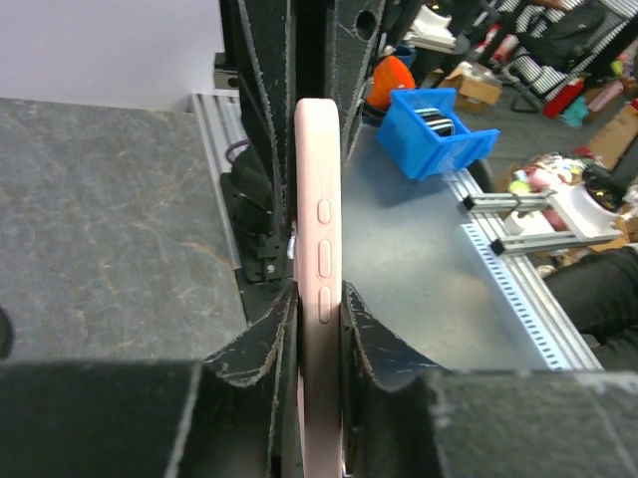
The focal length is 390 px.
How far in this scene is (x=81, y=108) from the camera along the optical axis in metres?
0.601

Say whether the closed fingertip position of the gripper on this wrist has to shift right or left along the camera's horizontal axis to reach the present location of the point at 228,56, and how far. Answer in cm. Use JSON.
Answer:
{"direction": "left", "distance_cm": 4.3}

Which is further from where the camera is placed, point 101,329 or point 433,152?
point 433,152

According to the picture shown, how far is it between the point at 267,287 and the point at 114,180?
264 millimetres

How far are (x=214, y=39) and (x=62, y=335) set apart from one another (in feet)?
1.654

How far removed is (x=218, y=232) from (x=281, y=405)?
0.513m

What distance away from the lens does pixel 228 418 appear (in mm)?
43

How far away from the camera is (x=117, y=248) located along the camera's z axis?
48.8cm

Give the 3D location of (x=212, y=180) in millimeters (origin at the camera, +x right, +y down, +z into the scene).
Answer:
(-176, -94, 612)

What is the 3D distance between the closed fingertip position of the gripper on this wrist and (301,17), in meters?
0.109

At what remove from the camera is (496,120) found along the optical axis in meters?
3.066

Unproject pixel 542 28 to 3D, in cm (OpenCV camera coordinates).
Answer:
(180.5, -175.8, 319.8)

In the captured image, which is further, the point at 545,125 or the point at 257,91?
the point at 545,125

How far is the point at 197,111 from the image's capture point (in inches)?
27.38

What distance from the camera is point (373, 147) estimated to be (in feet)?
2.729

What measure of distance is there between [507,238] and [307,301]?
746 mm

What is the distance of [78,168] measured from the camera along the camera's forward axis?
21.04 inches

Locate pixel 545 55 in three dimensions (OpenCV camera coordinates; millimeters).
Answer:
(1836, -1540, 3210)

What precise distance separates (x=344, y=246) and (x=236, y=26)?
1.633 feet

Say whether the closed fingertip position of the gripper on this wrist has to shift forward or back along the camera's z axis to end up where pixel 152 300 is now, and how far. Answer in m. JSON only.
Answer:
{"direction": "forward", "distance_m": 0.315}

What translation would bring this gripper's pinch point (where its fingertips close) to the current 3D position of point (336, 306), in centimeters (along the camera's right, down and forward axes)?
(0.5, 0.1, -3.0)

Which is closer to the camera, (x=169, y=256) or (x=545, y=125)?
(x=169, y=256)

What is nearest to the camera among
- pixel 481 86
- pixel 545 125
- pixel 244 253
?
pixel 244 253

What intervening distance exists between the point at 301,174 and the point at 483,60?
3889 mm

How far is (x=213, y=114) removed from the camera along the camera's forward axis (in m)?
0.705

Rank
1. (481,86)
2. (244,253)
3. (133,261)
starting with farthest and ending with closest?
(481,86) → (244,253) → (133,261)

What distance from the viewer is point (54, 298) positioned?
0.426 metres
